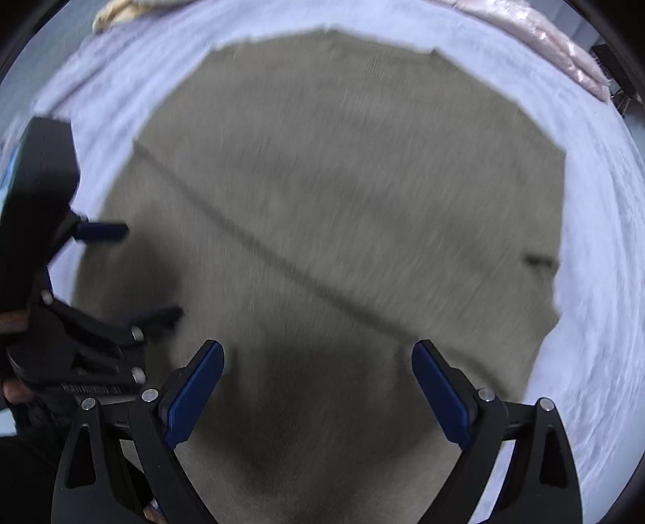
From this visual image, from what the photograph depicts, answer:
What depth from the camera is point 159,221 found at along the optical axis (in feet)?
0.53

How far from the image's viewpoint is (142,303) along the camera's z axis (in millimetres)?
151

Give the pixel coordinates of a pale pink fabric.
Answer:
(544, 40)

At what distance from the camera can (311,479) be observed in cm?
12.6

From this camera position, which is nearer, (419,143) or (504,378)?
(504,378)

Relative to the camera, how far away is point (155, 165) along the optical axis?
0.17 meters

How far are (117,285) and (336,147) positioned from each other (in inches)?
8.00

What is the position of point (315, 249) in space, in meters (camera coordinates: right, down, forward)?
(-0.001, -0.016, 0.150)

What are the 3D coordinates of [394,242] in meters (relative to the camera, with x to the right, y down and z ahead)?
(0.048, -0.021, 0.147)

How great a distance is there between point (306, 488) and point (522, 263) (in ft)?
0.74

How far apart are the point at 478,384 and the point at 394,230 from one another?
119 millimetres

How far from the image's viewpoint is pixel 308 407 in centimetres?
13.5

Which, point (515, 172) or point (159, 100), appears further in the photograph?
point (159, 100)

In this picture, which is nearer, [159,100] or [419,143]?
[419,143]

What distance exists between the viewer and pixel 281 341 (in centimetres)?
14.1

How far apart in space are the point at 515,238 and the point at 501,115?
13.7 cm

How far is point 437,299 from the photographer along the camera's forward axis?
0.459 ft

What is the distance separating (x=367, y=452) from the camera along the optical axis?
12.8cm
